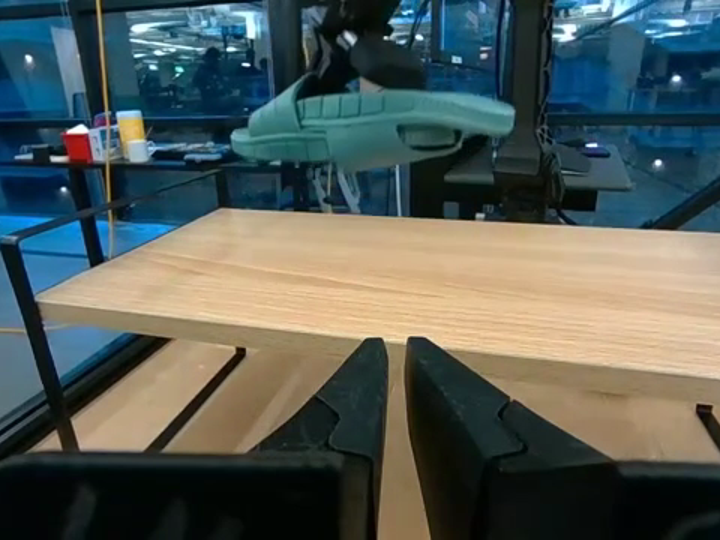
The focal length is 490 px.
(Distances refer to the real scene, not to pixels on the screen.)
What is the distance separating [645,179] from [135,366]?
3.497 m

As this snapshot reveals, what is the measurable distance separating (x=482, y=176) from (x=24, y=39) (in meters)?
3.973

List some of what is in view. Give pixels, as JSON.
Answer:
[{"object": "slipper", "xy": [371, 123]}]

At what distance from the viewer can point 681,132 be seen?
308.2 cm

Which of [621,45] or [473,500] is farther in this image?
[621,45]

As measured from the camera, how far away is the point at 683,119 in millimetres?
3060

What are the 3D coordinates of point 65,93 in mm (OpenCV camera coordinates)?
(-2218, -1326, 3592)

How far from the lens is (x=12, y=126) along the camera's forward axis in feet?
12.232

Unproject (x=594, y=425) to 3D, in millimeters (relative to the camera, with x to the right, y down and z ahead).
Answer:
(189, 125, 392)

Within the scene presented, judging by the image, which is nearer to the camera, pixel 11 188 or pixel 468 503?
pixel 468 503

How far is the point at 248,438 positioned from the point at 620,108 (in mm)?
3435

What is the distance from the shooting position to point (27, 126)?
3712mm

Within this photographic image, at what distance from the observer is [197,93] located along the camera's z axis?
3.422 meters

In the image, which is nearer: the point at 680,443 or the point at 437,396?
the point at 437,396

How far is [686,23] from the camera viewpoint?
2914 mm

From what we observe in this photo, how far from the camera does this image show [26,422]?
0.327 m

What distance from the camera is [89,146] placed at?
2.286 metres

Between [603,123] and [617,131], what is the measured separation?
9.9cm
